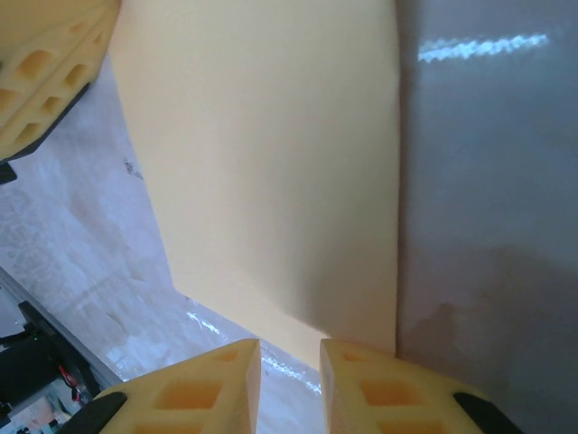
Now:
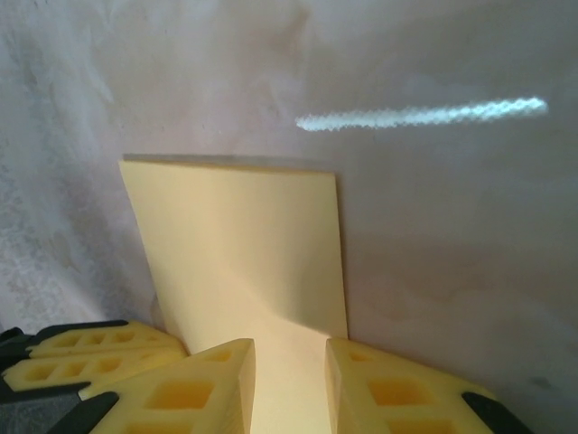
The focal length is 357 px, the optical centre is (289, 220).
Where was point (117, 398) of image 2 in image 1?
on the gripper
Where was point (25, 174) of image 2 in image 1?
out of view
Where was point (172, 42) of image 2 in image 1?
out of view
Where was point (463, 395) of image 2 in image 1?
on the gripper
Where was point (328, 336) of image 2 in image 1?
moved
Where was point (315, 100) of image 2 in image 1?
out of view
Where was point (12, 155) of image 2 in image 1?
out of view
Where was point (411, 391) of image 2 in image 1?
on the gripper
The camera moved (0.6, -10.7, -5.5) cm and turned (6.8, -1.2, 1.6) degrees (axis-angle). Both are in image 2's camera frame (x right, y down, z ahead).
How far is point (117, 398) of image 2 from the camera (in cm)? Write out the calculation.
In image 1: it moves with the camera, so can't triangulate
Estimated depth ~ 6.2 cm
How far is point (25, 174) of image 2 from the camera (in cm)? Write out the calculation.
In image 1: out of view, so can't triangulate
Estimated depth ~ 21.6 cm
